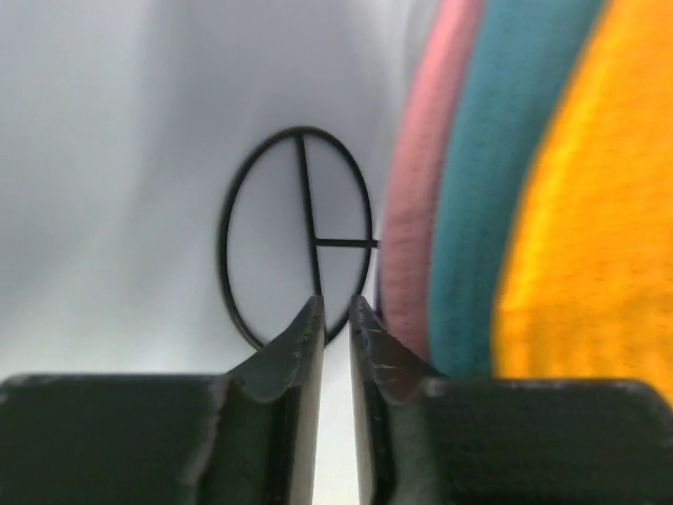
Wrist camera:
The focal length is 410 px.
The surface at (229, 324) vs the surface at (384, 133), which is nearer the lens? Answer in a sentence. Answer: It's the surface at (229, 324).
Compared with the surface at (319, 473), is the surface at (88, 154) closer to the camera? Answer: yes
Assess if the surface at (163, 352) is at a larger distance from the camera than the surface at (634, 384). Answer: yes
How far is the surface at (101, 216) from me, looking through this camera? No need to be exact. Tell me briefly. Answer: Close to 159 millimetres.
